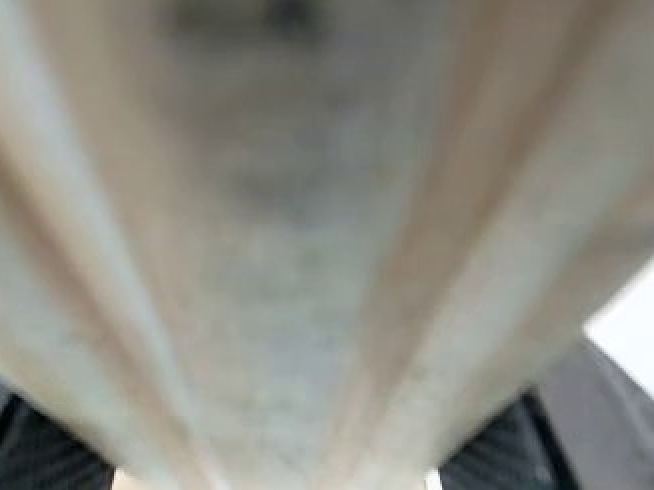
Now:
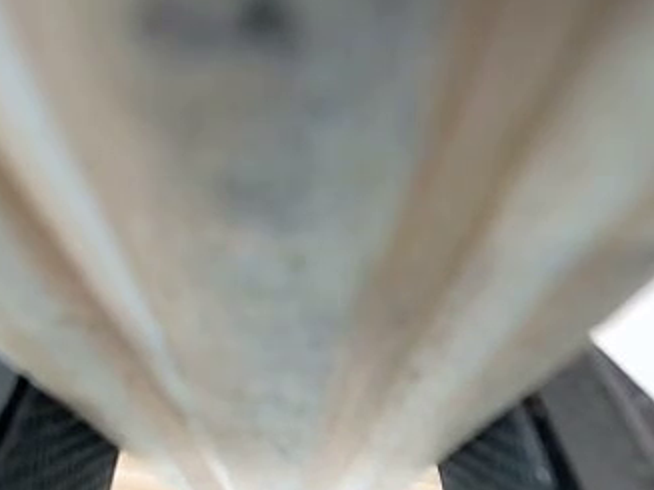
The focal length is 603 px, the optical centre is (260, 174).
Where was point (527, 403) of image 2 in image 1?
on the gripper
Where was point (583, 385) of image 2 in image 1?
on the gripper
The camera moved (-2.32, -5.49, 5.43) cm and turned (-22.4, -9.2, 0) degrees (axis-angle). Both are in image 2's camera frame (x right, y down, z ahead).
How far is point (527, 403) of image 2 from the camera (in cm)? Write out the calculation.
Same point in image 1: it moves with the camera, so can't triangulate
Estimated depth ≈ 6.2 cm
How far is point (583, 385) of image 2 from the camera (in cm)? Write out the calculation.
Same point in image 1: it moves with the camera, so can't triangulate
Estimated depth ≈ 6.3 cm
